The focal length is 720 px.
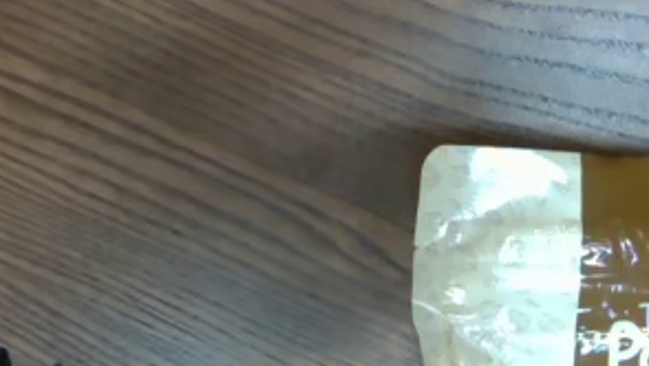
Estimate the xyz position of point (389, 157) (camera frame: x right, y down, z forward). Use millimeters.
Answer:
(21, -9, 235)

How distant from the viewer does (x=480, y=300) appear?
0.19m

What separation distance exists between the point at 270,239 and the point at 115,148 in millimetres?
60

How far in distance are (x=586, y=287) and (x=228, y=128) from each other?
0.12m

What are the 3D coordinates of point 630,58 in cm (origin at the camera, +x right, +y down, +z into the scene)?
(9.6, -3.9, 22.0)

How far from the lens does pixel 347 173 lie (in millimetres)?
237

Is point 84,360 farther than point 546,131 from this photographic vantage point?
Yes

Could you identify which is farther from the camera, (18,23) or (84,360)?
(84,360)

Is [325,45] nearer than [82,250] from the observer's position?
Yes

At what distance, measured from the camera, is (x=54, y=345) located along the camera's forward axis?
0.26 meters

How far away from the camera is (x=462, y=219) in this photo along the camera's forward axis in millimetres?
190

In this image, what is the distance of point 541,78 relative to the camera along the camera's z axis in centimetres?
22.5

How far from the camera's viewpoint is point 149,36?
23.5 cm

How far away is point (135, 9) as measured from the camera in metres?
0.23

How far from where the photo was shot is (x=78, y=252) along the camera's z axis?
25.2cm

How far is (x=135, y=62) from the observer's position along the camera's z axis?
9.33 inches

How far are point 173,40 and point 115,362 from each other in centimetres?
11.5

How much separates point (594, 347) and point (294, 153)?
0.11 meters

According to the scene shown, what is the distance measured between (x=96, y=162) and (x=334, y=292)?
0.302ft

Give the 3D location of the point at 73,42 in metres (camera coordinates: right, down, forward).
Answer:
(-0.084, -0.047, 0.238)

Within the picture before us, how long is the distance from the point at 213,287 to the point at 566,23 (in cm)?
14.6
